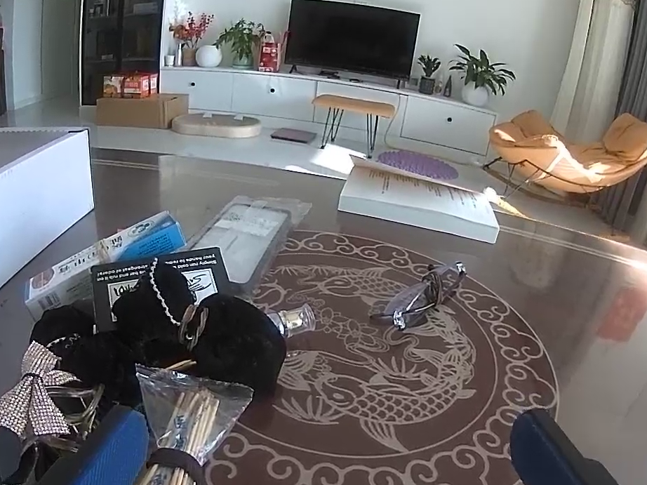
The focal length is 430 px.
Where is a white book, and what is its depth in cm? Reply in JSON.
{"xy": [382, 191], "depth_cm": 53.9}
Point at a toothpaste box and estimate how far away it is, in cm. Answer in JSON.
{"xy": [67, 281], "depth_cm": 28.5}
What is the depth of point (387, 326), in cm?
34.6
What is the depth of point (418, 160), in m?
2.580
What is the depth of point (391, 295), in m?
0.387
